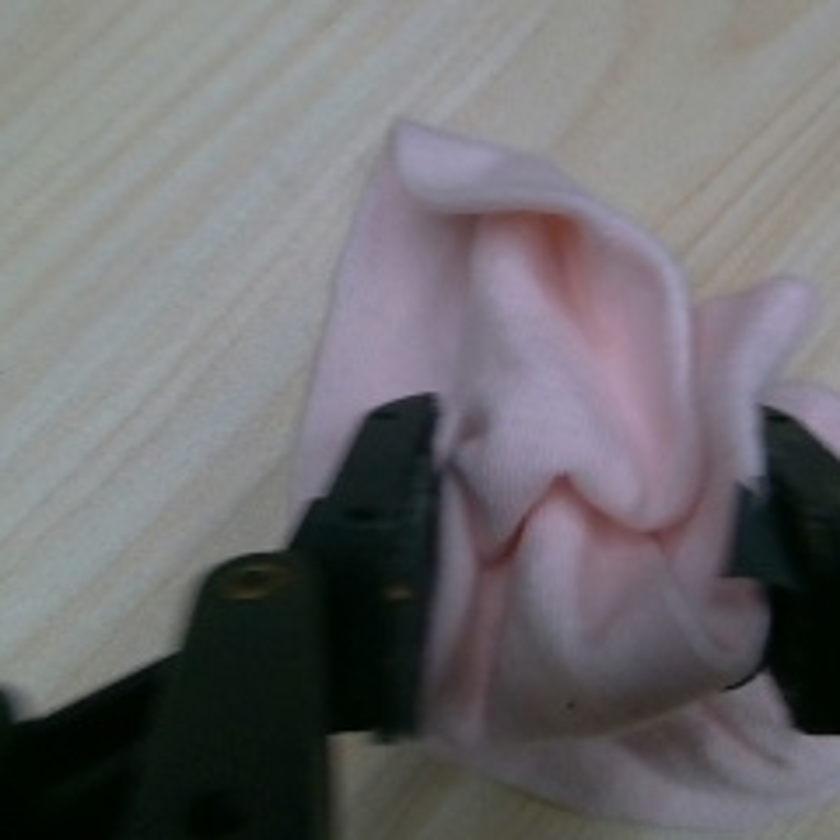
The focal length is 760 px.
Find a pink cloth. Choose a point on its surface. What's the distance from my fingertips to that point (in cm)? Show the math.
Where the fingertips would meet: at (572, 470), depth ≈ 11.4 cm
Pink cloth: at (509, 306), depth ≈ 9.3 cm
Forward = object depth - fingertip depth = 9.3 - 11.4 = -2.1 cm
Right of the fingertips ≈ -0.9 cm
Down from the fingertips ≈ -2.1 cm
Distance = √(forward² + right² + down²) = √((-2.1)² + (-0.9)² + (-2.1)²) = 3.1 cm
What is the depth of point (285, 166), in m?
0.129
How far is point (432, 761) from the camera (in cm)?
11.1
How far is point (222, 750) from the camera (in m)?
0.052
